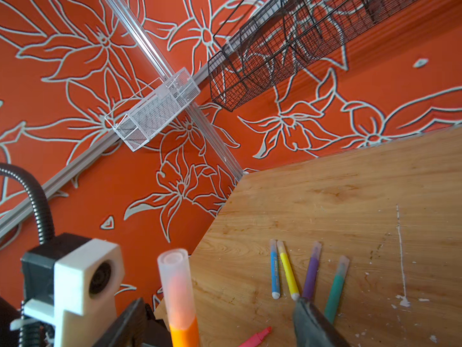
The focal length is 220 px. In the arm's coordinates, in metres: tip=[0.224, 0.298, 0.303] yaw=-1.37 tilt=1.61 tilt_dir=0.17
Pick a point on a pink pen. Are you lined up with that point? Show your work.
Pink pen: pixel (253, 342)
Going straight down, the gripper lands: below the image
Error right in the image ≈ -0.139 m
Error up in the image ≈ 0.175 m
Image right, in the arm's axes = (cos(yaw), sin(yaw)) = (cos(-1.37), sin(-1.37)) = (0.199, -0.980)
Image up, in the arm's axes = (-sin(yaw), cos(yaw)) = (0.980, 0.199)
Move = error right × image right + error up × image up = -0.139 × (0.199, -0.980) + 0.175 × (0.980, 0.199) = (0.144, 0.171) m
New position = tip + move = (0.224, 0.298) + (0.144, 0.171) = (0.368, 0.469) m
Distance to move = √(0.144² + 0.171²) = 0.224 m
Lined up (within 0.02 m)? 0.224 ≥ 0.02, so no
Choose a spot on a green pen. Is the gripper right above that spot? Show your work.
Green pen: pixel (340, 272)
Going straight down, the gripper lands: below the image
Error right in the image ≈ 0.046 m
Error up in the image ≈ 0.207 m
Image right, in the arm's axes = (cos(yaw), sin(yaw)) = (cos(-1.37), sin(-1.37)) = (0.199, -0.980)
Image up, in the arm's axes = (-sin(yaw), cos(yaw)) = (0.980, 0.199)
Move = error right × image right + error up × image up = 0.046 × (0.199, -0.980) + 0.207 × (0.980, 0.199) = (0.212, -0.004) m
New position = tip + move = (0.224, 0.298) + (0.212, -0.004) = (0.436, 0.294) m
Distance to move = √(0.212² + (-0.004)²) = 0.212 m
Lined up (within 0.02 m)? 0.212 ≥ 0.02, so no
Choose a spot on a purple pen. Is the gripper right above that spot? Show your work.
Purple pen: pixel (313, 266)
Going straight down, the gripper lands: below the image
Error right in the image ≈ 0.012 m
Error up in the image ≈ 0.243 m
Image right, in the arm's axes = (cos(yaw), sin(yaw)) = (cos(-1.37), sin(-1.37)) = (0.199, -0.980)
Image up, in the arm's axes = (-sin(yaw), cos(yaw)) = (0.980, 0.199)
Move = error right × image right + error up × image up = 0.012 × (0.199, -0.980) + 0.243 × (0.980, 0.199) = (0.241, 0.037) m
New position = tip + move = (0.224, 0.298) + (0.241, 0.037) = (0.465, 0.335) m
Distance to move = √(0.241² + 0.037²) = 0.244 m
Lined up (within 0.02 m)? 0.244 ≥ 0.02, so no
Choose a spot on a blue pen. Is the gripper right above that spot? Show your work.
Blue pen: pixel (272, 242)
Going straight down, the gripper lands: below the image
Error right in the image ≈ -0.045 m
Error up in the image ≈ 0.351 m
Image right, in the arm's axes = (cos(yaw), sin(yaw)) = (cos(-1.37), sin(-1.37)) = (0.199, -0.980)
Image up, in the arm's axes = (-sin(yaw), cos(yaw)) = (0.980, 0.199)
Move = error right × image right + error up × image up = -0.045 × (0.199, -0.980) + 0.351 × (0.980, 0.199) = (0.335, 0.114) m
New position = tip + move = (0.224, 0.298) + (0.335, 0.114) = (0.559, 0.412) m
Distance to move = √(0.335² + 0.114²) = 0.354 m
Lined up (within 0.02 m)? 0.354 ≥ 0.02, so no
